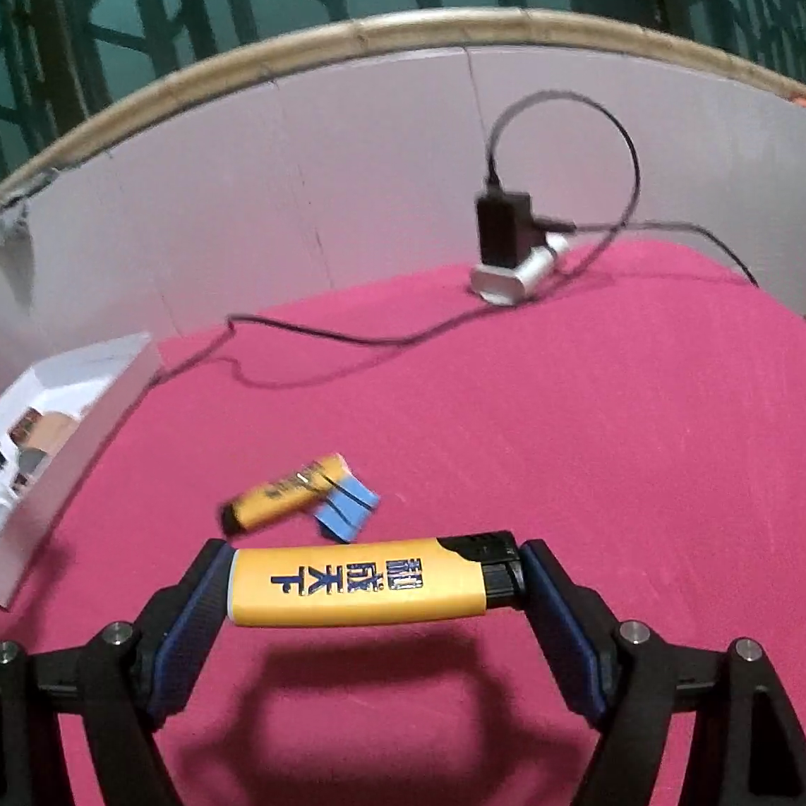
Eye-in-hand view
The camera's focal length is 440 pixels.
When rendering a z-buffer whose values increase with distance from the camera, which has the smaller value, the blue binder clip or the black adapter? the blue binder clip
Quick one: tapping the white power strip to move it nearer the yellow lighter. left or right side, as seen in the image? right
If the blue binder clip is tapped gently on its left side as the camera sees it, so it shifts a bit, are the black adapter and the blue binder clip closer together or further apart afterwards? closer together
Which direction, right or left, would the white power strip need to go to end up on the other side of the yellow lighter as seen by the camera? left
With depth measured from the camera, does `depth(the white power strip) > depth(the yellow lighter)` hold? yes
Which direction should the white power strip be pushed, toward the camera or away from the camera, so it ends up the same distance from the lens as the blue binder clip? toward the camera
